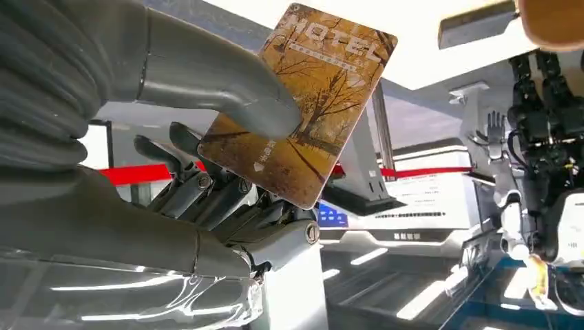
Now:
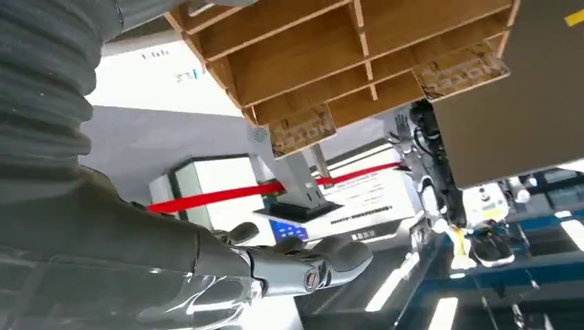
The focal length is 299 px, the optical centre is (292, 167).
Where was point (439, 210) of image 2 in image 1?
[521, 233]
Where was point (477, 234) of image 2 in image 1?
[567, 273]
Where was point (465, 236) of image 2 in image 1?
[549, 271]
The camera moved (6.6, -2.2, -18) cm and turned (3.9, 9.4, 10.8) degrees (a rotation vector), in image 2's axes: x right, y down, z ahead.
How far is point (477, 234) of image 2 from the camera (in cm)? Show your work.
Same point in image 1: (567, 273)
Lens distortion: small
With the camera's turn undone = (567, 273) rotated by (-3.9, -9.4, -10.8) degrees = (506, 237)
Parallax in x = 506 - 477 = 29 px
Pixels from centre = 506 - 292 = 214 px
Depth = (focal length × move right - pixels from centre × move ahead) / parallax = (299 × 6.6 - 214 × (-18)) / 29 = (1973.4 - (-3852)) / 29 = 5825.4 / 29 = 200.9 cm
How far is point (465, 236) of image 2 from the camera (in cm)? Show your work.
Same point in image 1: (549, 271)
Lens distortion: small
With the camera's turn undone = (549, 271) rotated by (-3.9, -9.4, -10.8) degrees = (492, 239)
Parallax in x = 492 - 465 = 27 px
Pixels from centre = 492 - 292 = 200 px
Depth = (focal length × move right - pixels from centre × move ahead) / parallax = (299 × 6.6 - 200 × (-18)) / 27 = (1973.4 - (-3600)) / 27 = 5573.4 / 27 = 206.4 cm
